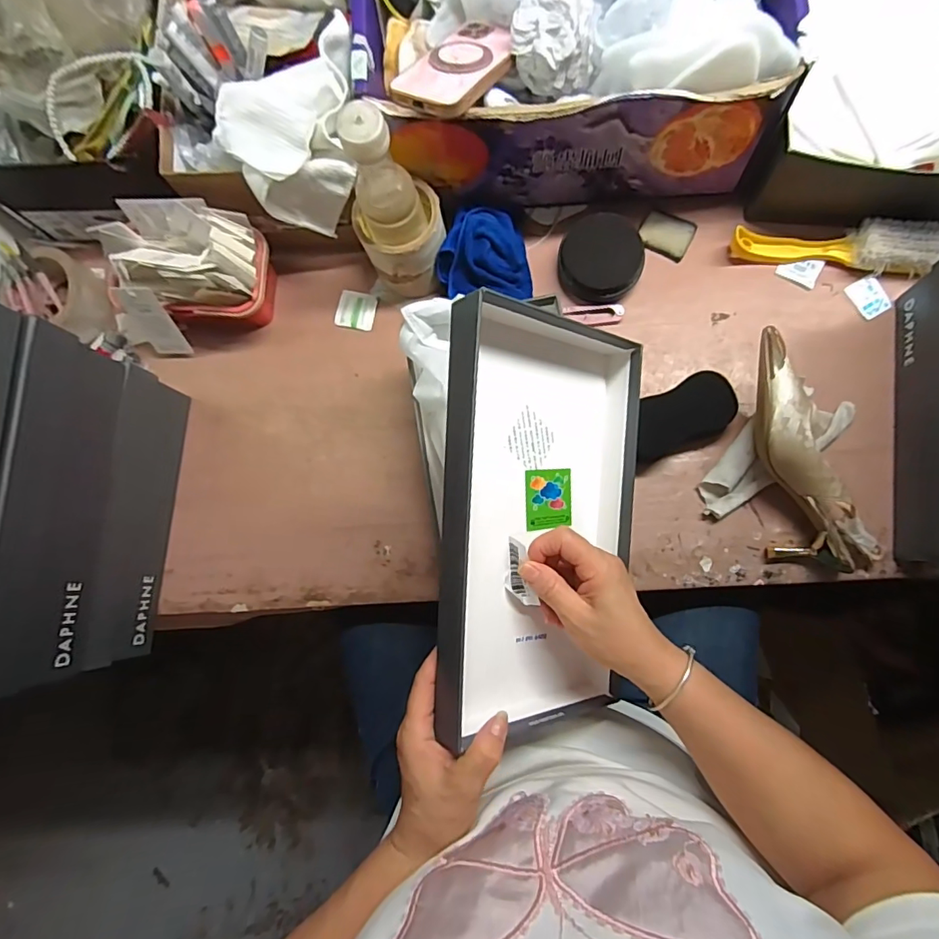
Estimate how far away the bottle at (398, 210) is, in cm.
49.0
